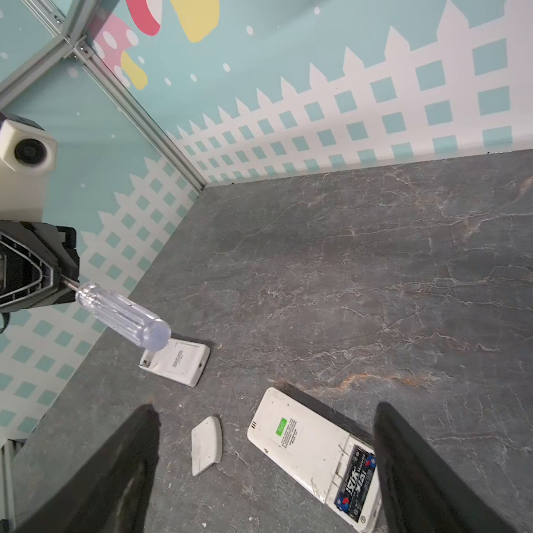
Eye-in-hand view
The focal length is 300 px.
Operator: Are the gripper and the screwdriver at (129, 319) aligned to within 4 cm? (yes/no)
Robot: no
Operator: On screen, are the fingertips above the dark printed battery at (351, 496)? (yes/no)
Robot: yes
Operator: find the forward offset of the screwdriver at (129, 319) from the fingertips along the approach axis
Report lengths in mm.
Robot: about 67 mm
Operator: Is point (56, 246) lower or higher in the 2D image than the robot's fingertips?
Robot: higher
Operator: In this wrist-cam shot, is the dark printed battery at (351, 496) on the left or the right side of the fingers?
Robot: right
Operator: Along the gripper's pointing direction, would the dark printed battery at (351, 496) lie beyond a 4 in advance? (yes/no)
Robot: no
